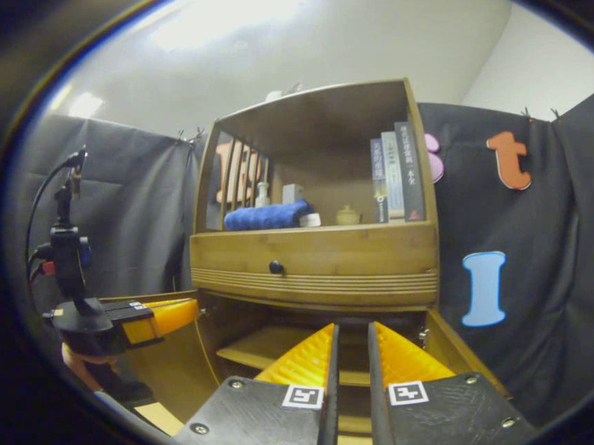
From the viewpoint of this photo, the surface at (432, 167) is 0.64 m away.
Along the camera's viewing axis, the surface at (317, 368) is 0.08 m out.
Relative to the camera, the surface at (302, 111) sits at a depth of 0.55 m.
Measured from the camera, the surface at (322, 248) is 0.35 m away.
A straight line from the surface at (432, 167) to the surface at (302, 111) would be 0.48 m long.
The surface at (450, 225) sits 0.58 m from the camera.
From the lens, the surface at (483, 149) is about 0.56 m away.
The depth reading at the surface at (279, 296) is 0.37 m.
